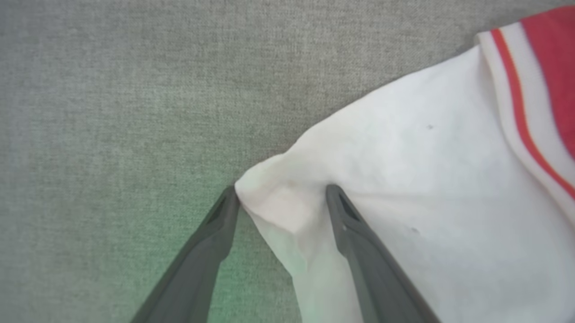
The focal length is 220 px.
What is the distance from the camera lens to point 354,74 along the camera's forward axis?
9.7 centimetres

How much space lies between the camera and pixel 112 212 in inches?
3.66

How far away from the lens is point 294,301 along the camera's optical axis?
100 millimetres

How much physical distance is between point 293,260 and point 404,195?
0.054 m

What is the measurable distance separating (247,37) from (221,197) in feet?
0.224

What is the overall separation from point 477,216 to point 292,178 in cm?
8.2

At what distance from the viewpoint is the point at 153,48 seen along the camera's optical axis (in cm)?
9.1

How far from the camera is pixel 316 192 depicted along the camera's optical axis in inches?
3.61

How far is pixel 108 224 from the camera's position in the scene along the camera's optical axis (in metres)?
0.093

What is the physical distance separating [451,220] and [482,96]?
5.5 centimetres

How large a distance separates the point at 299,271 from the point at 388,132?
7.0cm

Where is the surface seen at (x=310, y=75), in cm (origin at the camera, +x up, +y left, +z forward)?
(3.5, -1.0, 9.6)

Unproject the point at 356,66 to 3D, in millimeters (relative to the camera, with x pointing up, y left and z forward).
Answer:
(39, -31, 97)

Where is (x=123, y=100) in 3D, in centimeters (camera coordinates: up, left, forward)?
(2.3, 6.9, 9.2)

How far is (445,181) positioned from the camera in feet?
0.301

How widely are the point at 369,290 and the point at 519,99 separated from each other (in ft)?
0.338

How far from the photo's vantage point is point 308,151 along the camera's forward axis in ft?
0.293

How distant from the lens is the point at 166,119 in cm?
9.3
